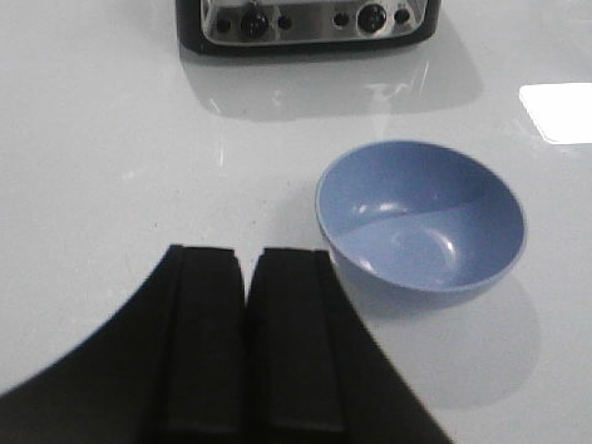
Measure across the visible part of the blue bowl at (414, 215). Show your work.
Physical size ≈ 13.1 cm
Opposite edges: (316, 205), (524, 228)
Size in the image = √((524 - 316)² + (228 - 205)²) = 209 px
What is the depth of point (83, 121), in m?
0.559
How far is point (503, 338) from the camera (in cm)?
39.1
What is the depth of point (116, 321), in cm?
8.7
